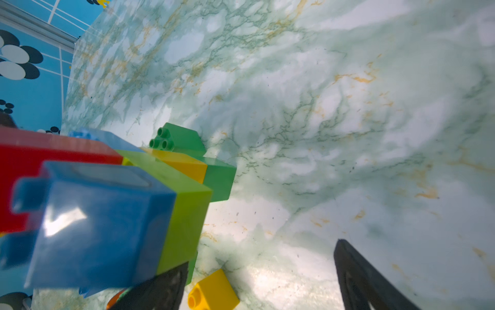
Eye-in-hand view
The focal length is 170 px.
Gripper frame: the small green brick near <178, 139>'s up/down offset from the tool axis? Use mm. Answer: up: 22 millimetres
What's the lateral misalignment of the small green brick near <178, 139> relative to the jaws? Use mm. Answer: left: 80 millimetres
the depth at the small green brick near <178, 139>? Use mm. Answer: 170 millimetres
